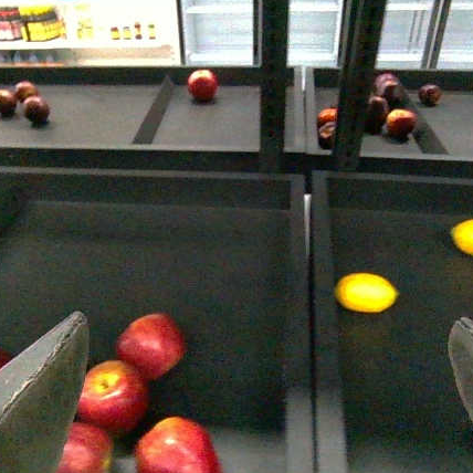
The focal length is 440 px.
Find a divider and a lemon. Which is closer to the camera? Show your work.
Divider: at (308, 328), depth ≈ 54.9 cm
Lemon: at (365, 292), depth ≈ 63.3 cm
Depths: 54.9 < 63.3
Closer: divider
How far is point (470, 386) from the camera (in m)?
0.092
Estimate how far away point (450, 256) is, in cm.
76.8
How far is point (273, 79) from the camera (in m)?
0.783
